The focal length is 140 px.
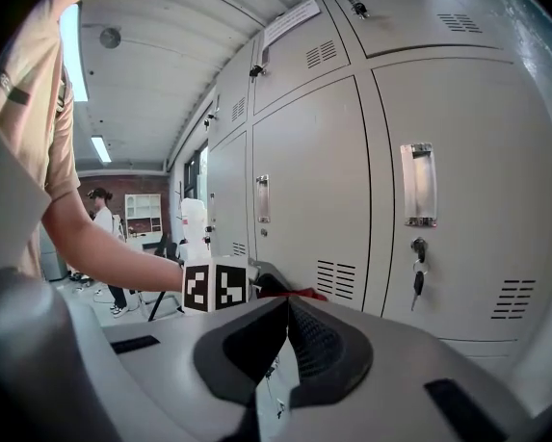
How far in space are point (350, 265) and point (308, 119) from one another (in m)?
0.262

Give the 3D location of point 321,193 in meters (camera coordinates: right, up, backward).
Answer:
(0.074, 0.046, -0.229)

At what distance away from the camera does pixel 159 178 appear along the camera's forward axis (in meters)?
3.248

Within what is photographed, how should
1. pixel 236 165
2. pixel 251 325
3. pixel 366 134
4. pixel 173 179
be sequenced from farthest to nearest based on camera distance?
pixel 173 179, pixel 236 165, pixel 366 134, pixel 251 325

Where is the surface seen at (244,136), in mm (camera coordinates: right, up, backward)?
(-90, 233, -369)

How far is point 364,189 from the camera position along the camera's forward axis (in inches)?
7.11

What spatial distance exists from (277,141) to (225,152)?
23.4cm

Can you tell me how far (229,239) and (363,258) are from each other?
38.5 centimetres

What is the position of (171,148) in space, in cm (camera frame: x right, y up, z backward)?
(-251.0, 171.7, -293.7)

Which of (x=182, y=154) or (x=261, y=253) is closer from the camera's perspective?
(x=261, y=253)

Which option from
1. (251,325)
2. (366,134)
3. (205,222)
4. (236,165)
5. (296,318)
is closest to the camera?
(251,325)

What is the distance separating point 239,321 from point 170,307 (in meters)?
2.399

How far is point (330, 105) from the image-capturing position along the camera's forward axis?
198mm

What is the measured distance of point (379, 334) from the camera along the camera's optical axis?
0.158 ft

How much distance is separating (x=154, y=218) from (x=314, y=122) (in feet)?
15.084

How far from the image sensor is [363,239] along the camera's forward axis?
0.186 metres

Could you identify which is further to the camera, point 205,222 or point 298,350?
point 205,222

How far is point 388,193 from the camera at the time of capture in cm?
15.8

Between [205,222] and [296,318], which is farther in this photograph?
[205,222]

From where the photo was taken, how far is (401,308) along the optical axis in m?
0.146

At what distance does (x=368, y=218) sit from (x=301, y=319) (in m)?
0.164

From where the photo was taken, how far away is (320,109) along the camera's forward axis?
0.213 m

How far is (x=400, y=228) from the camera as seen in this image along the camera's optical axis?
0.494 ft
